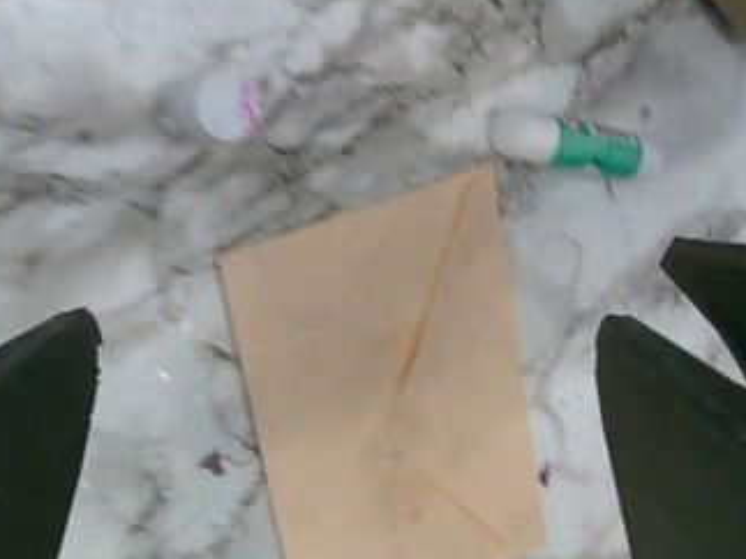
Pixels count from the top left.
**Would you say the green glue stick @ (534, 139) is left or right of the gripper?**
That's right.

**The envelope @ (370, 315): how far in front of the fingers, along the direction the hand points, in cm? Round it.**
9 cm.

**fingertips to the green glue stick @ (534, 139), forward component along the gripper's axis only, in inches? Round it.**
Around 6 in forward.

